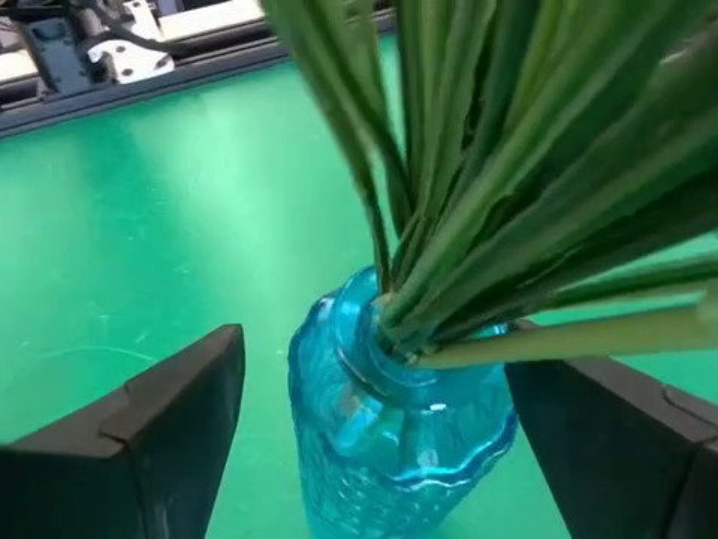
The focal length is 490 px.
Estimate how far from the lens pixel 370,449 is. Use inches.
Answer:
4.5 in.
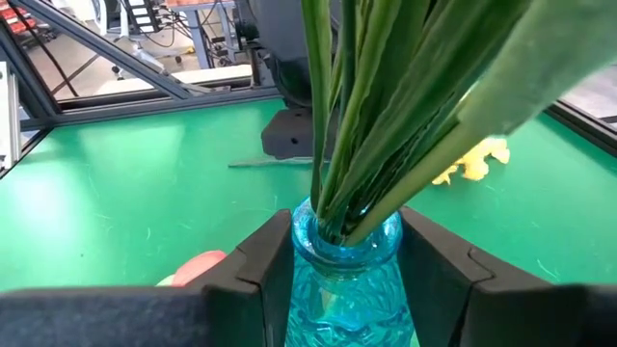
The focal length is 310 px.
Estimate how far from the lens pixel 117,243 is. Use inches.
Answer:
11.8 in.
